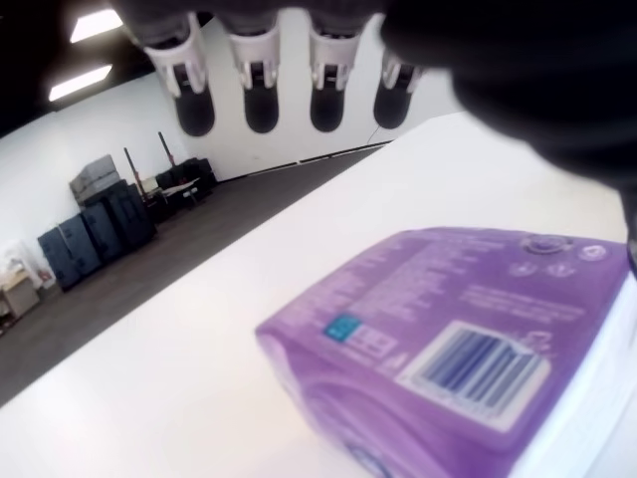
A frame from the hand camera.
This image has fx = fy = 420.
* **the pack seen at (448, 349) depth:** 0.097 m
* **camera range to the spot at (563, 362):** 0.073 m
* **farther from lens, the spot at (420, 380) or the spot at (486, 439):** the spot at (420, 380)
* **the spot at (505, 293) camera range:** 0.104 m
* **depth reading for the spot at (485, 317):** 0.100 m
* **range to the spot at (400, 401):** 0.090 m
